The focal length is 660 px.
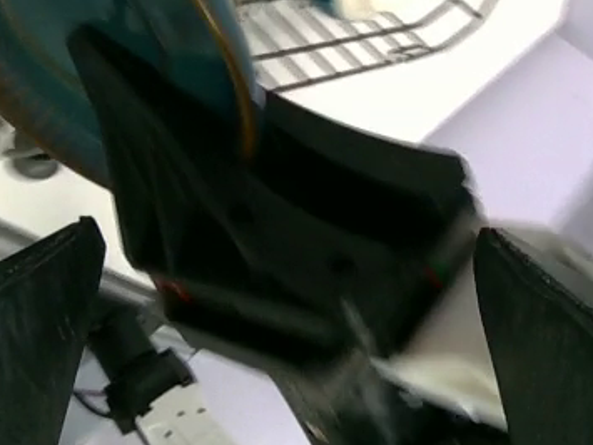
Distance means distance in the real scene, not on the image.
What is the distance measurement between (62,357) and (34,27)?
140mm

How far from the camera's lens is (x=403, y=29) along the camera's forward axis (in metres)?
0.667

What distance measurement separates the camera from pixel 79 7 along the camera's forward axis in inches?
7.84

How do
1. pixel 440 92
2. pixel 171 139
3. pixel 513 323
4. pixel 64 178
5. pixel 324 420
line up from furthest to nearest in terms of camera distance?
1. pixel 440 92
2. pixel 64 178
3. pixel 324 420
4. pixel 171 139
5. pixel 513 323

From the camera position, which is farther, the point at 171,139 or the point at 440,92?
the point at 440,92

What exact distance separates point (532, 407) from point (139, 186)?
0.136 meters

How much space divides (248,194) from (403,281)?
0.047 metres

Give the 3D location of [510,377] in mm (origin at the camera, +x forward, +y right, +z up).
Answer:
(125, 40, -29)

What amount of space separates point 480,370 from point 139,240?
11.4cm

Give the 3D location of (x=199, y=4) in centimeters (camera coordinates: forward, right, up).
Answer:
(14.7, -2.2, 5.0)

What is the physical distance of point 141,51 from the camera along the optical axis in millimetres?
191

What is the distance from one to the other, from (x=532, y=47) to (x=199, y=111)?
963mm

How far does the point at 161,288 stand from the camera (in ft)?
0.716

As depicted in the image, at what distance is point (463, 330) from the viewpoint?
0.540ft

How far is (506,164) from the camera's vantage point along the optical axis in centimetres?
99.0

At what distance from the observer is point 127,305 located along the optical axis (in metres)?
0.748

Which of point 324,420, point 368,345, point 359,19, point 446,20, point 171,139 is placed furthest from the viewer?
point 446,20

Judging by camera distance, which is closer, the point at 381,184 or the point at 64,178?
the point at 381,184

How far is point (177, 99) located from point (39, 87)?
0.082 m

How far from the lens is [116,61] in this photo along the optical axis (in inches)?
7.45

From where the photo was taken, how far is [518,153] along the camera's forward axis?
3.249ft

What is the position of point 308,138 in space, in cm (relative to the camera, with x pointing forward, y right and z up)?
(19.1, 0.3, 2.5)
